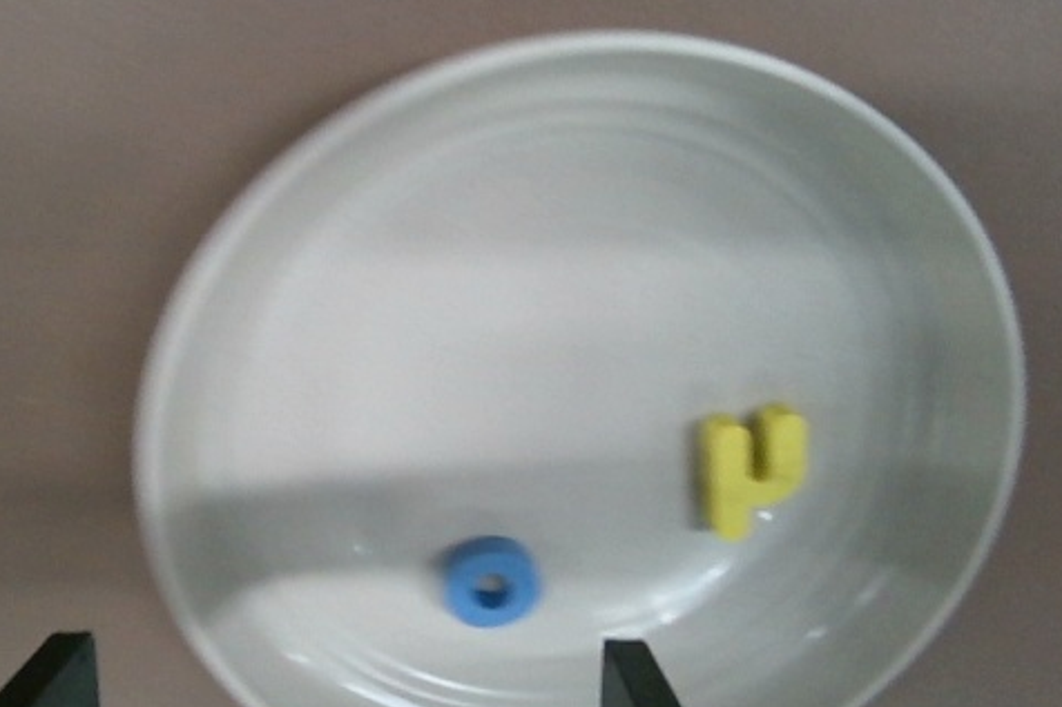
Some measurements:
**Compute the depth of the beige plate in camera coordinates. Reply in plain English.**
That's 195 mm.

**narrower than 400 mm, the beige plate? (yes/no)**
yes

